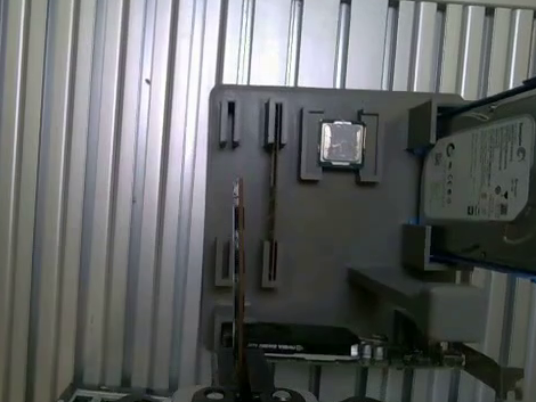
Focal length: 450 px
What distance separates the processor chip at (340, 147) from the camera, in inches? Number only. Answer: 13.7
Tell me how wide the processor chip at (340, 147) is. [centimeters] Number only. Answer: 3.3
